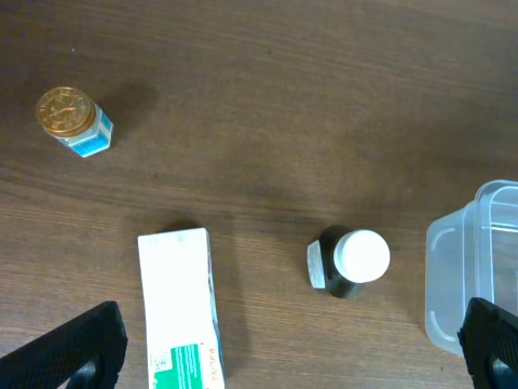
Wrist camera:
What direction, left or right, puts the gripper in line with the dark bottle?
right

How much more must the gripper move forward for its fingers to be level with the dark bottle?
3.8 inches

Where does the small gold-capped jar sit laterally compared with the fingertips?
6.6 inches to the left

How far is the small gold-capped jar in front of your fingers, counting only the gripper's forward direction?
7.4 inches

